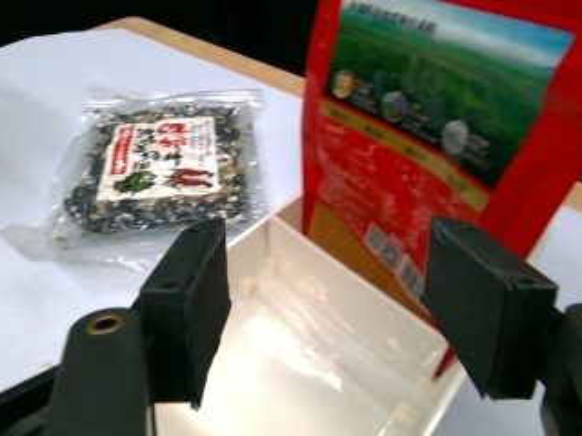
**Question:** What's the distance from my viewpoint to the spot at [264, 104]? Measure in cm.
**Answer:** 46.1 cm

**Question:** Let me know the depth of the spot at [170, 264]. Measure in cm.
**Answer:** 7.8 cm

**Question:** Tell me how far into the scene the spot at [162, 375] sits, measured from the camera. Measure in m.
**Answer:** 0.071 m

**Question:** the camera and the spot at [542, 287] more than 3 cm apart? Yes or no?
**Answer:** Yes

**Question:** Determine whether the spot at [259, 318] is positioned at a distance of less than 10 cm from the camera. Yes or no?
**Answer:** No

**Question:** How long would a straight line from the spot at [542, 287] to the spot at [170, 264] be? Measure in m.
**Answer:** 0.068 m

